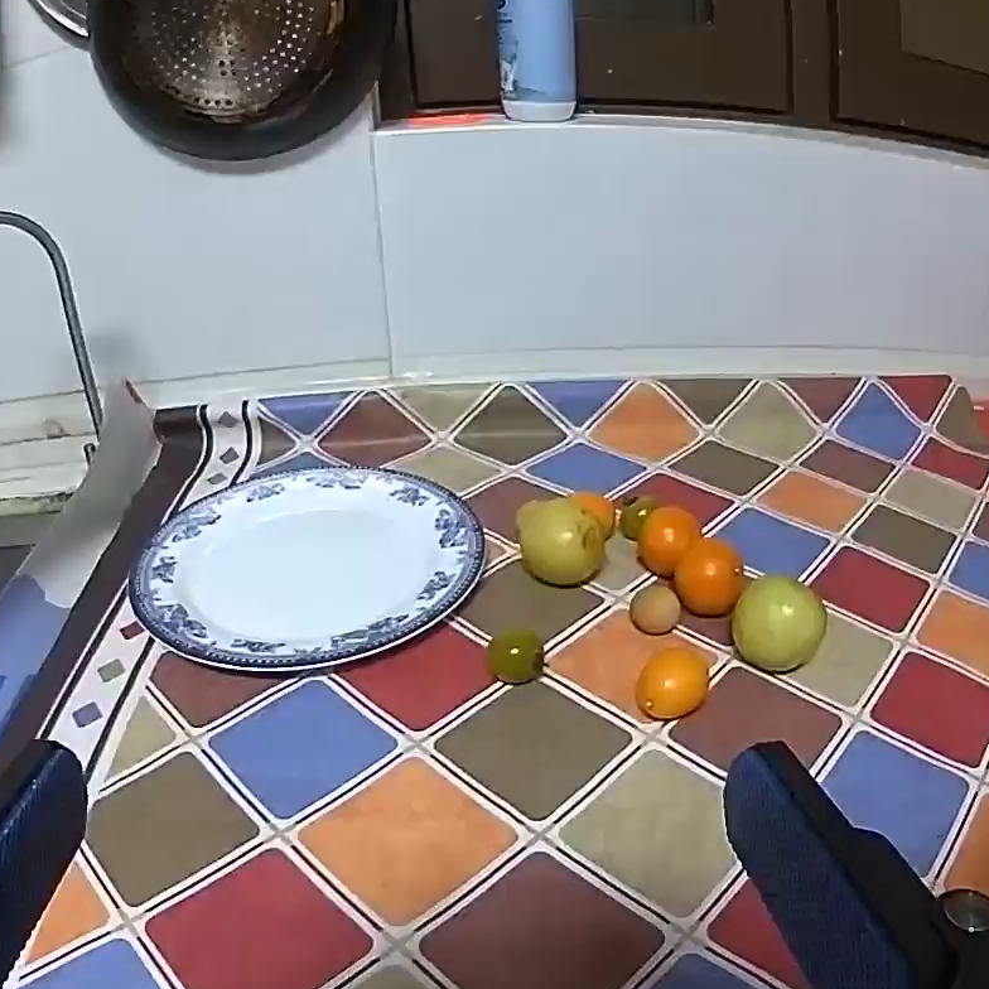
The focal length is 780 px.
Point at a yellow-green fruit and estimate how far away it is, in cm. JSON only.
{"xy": [556, 531], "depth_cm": 43.1}
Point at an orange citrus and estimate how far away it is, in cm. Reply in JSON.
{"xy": [712, 572], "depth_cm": 39.8}
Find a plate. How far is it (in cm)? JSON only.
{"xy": [304, 565], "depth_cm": 48.8}
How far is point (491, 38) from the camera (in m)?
0.55
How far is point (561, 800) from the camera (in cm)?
31.9
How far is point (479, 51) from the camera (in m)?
0.56
